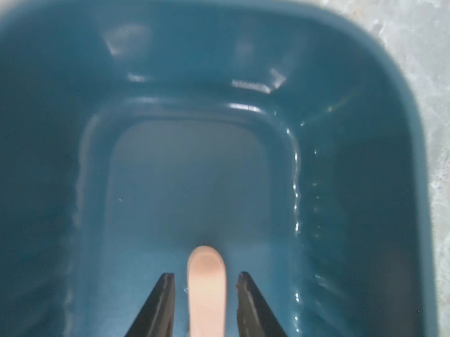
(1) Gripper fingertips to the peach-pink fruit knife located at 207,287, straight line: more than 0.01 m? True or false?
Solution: true
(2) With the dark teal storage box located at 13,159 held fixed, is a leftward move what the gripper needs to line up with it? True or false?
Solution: true
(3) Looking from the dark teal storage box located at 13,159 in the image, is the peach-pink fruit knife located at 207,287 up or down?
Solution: down
